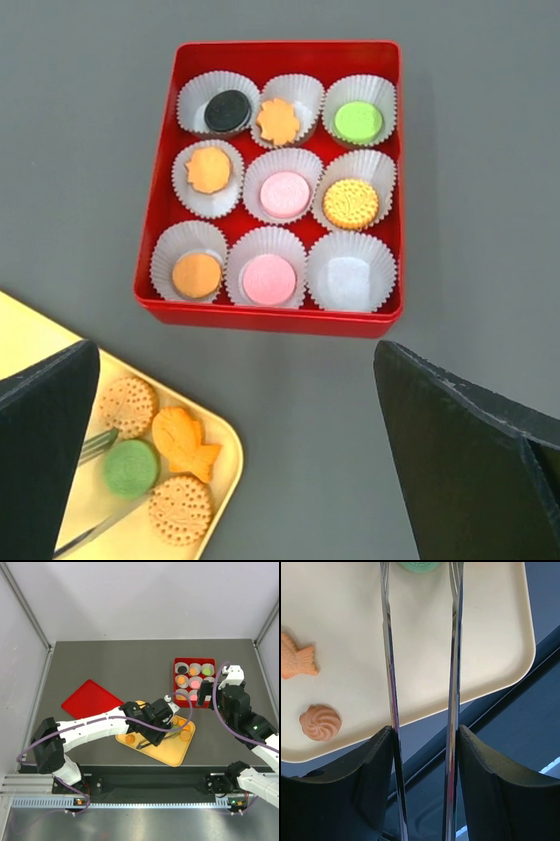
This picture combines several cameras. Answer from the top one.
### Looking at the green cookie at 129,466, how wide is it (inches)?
2 inches wide.

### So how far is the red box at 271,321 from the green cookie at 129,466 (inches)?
Close to 6 inches.

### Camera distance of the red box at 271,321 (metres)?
The red box at 271,321 sits about 0.36 metres away.

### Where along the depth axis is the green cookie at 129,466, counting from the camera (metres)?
Roughly 0.36 metres from the viewpoint.

